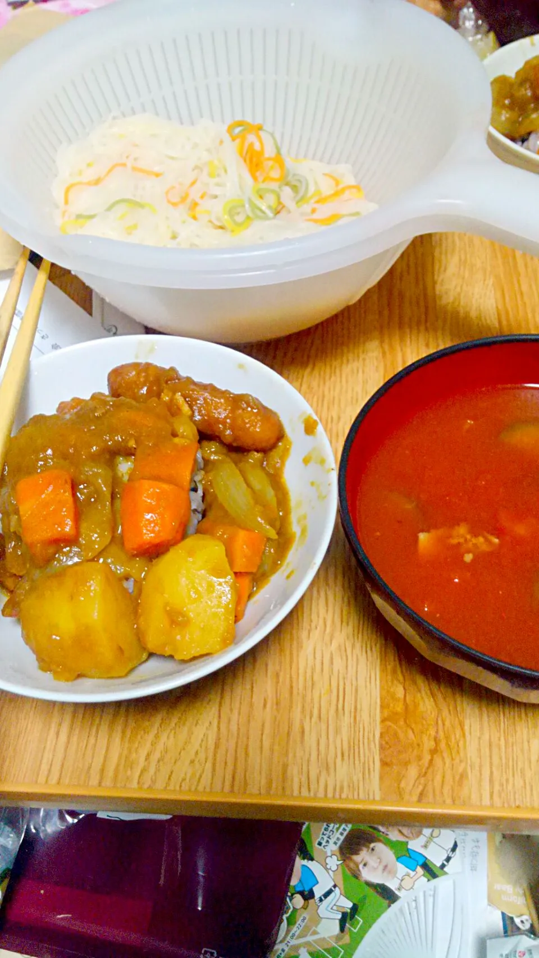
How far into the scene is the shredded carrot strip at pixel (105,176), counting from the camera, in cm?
49.3 cm.
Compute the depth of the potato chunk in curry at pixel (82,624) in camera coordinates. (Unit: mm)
338 mm.
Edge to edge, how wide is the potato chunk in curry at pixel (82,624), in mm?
46 mm.
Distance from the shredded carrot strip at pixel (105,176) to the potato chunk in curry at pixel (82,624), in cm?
27.4 cm.
